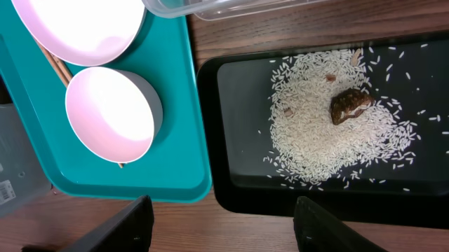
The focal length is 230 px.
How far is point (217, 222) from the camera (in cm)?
34.8
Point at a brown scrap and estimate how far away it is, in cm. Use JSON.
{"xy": [346, 102], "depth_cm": 22.0}
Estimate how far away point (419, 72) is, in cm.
21.3
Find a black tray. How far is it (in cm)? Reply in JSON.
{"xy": [234, 83], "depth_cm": 26.3}
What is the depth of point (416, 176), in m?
0.247
